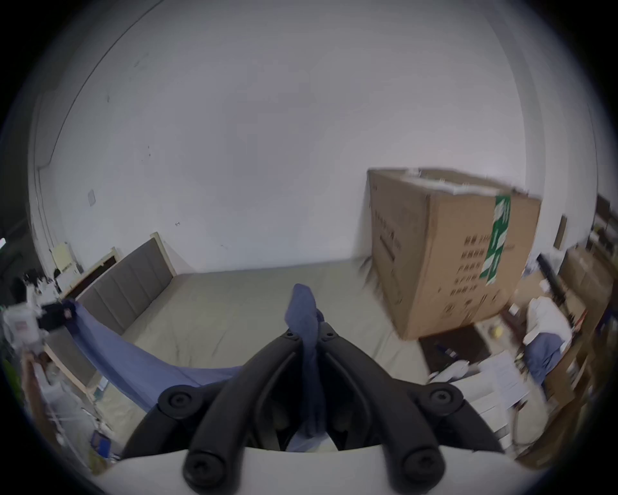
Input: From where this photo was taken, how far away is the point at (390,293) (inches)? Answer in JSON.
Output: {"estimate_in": 27.9}
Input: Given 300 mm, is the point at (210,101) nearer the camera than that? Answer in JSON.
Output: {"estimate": false}
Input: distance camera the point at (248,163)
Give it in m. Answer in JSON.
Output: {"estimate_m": 0.900}
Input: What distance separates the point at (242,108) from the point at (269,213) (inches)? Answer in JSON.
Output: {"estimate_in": 24.5}
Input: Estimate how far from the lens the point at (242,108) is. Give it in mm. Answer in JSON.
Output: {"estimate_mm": 756}
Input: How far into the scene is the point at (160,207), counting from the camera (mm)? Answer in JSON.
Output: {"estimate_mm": 1036}
